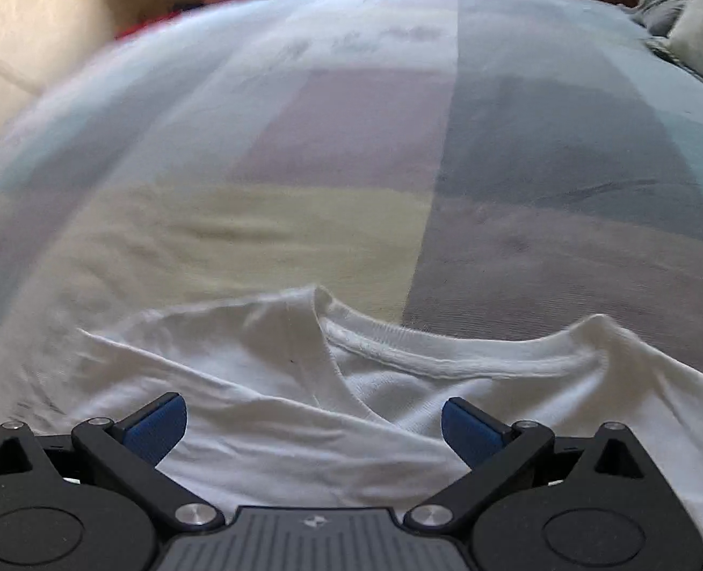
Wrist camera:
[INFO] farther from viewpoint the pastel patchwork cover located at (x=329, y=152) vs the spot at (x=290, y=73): the spot at (x=290, y=73)
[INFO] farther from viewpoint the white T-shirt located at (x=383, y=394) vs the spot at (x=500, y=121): the spot at (x=500, y=121)
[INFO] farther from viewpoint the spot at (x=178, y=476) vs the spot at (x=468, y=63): the spot at (x=468, y=63)
